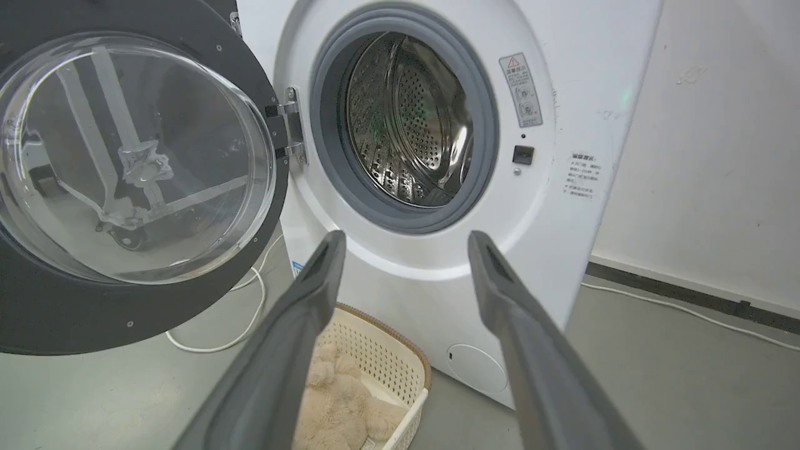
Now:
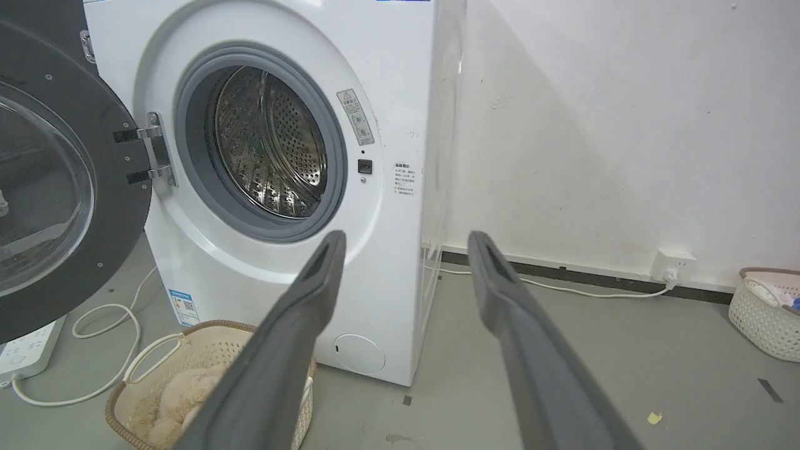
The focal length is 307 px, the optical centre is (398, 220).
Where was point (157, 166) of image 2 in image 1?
[291, 143]
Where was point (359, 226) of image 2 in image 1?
[504, 227]
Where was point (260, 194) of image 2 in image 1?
[380, 175]
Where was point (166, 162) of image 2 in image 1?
[300, 140]
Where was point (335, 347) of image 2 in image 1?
[449, 354]
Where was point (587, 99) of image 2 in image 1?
out of view
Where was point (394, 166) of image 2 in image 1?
[570, 157]
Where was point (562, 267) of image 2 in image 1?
[745, 302]
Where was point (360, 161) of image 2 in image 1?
[517, 148]
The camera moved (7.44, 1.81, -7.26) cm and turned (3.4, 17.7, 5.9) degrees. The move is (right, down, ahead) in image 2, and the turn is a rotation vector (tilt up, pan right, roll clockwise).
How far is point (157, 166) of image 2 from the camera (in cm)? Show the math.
In image 1: (291, 143)
Lens distortion: small
With the camera's turn undone = (291, 143) rotated by (-3.4, -17.7, -5.9) degrees = (162, 169)
Parallax in x = 162 − 157 = 5 px, too small to triangulate
Depth ≈ 57.0 cm
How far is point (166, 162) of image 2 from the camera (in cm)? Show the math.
In image 1: (300, 140)
Lens distortion: small
With the camera's turn undone = (300, 140) rotated by (-3.4, -17.7, -5.9) degrees = (174, 165)
Parallax in x = 174 − 166 = 8 px, too small to triangulate
Depth ≈ 57.5 cm
